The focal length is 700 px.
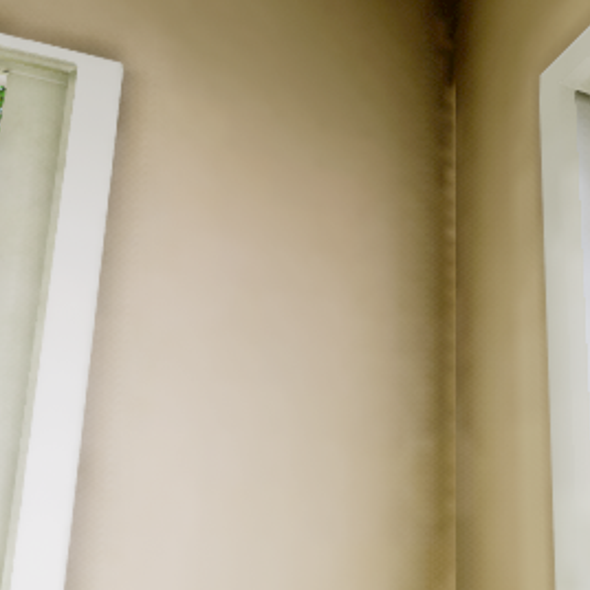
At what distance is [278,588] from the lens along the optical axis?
1.50m

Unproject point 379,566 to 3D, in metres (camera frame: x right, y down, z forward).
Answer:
(0.20, 0.65, 1.58)

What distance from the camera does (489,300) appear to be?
1710 millimetres

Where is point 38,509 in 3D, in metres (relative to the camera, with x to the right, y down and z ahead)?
(-0.51, 0.44, 1.39)

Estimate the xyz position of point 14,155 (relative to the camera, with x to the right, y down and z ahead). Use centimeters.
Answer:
(-61, -29, 164)

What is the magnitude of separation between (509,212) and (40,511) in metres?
1.24

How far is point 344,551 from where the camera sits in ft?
5.15

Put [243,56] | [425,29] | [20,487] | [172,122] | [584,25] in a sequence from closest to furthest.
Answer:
[20,487]
[584,25]
[172,122]
[243,56]
[425,29]

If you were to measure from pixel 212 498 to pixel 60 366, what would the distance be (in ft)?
1.41

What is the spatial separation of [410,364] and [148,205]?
2.44ft

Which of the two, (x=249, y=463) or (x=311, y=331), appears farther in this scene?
(x=311, y=331)

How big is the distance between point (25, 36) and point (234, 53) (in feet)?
1.62

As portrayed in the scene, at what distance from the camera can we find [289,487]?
1.58 m

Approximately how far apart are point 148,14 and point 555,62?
3.23ft

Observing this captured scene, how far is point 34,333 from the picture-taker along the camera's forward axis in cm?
153

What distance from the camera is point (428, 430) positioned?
1.73 metres

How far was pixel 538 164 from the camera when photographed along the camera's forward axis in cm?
162

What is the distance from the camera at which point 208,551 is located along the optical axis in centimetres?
148

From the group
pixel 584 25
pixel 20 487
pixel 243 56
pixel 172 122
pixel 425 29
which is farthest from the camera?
pixel 425 29

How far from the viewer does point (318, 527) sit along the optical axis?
157 cm

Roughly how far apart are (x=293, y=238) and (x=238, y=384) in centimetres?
40

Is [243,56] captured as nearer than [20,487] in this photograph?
No

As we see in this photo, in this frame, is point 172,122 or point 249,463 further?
point 172,122
